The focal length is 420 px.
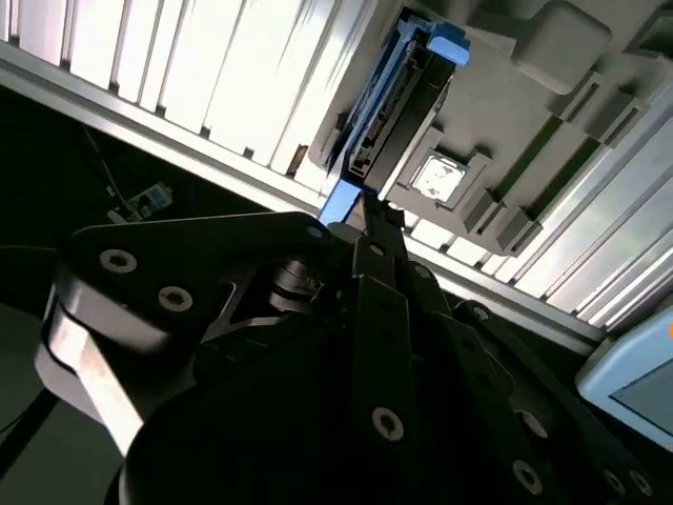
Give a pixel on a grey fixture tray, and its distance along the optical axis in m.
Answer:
(526,126), 0.322 m

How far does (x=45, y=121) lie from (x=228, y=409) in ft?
4.798

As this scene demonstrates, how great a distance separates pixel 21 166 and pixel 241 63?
132.0 cm

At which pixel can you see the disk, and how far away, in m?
[405,95], 0.178 m

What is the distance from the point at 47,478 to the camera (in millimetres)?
1211

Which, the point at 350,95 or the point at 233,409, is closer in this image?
the point at 233,409

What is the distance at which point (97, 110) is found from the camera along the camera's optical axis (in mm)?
347

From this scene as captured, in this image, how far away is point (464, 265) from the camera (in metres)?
0.401

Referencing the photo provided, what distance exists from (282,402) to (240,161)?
0.318 m

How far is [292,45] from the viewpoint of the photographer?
12.23 inches

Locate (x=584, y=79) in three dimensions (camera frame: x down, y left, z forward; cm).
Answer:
(-12.0, -17.4, 28.8)

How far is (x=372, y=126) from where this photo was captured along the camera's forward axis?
0.614 ft

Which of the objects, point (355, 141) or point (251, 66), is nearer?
point (355, 141)

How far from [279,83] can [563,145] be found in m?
0.229

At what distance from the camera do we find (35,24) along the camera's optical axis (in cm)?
31.5

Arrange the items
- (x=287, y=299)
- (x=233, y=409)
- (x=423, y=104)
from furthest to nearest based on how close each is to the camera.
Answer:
(x=423, y=104) → (x=287, y=299) → (x=233, y=409)

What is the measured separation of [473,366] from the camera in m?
0.088

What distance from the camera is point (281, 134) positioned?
1.140ft

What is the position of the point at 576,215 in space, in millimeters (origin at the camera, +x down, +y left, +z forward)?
(-31, -214, 365)
